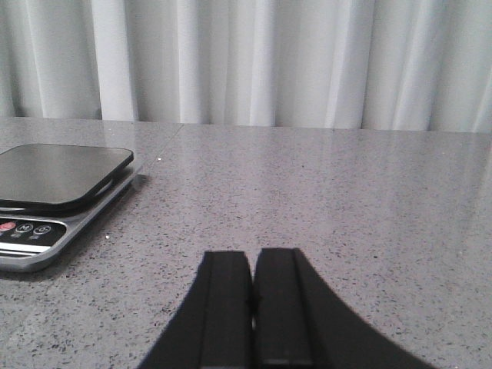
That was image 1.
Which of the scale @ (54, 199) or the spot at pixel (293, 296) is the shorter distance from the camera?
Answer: The spot at pixel (293, 296)
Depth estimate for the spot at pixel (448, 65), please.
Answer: 26.3 inches
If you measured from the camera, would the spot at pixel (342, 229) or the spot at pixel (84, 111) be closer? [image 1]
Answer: The spot at pixel (342, 229)
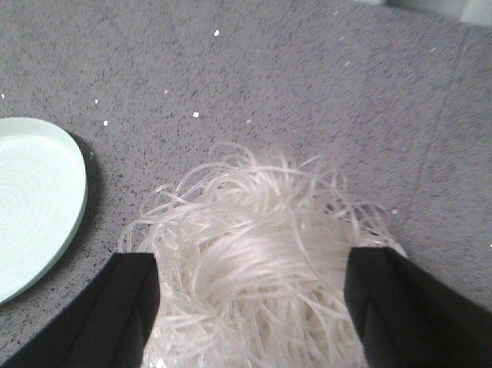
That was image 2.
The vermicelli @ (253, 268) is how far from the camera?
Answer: 7.4 inches
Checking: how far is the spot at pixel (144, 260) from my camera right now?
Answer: 3.9 inches
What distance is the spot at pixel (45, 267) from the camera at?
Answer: 11.1 inches
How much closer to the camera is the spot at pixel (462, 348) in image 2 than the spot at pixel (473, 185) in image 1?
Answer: 15.2 inches
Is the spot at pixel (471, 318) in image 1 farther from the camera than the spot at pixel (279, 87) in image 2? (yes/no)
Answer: No
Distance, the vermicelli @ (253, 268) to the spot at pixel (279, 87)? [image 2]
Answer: 9.0 inches
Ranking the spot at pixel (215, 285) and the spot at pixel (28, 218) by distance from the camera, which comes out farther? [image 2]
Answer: The spot at pixel (28, 218)
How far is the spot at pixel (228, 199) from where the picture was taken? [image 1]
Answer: 15.7 inches
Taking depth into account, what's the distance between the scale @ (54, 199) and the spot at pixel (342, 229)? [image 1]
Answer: 9.8 inches
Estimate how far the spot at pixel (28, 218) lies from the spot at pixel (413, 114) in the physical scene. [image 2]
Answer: 13.7 inches
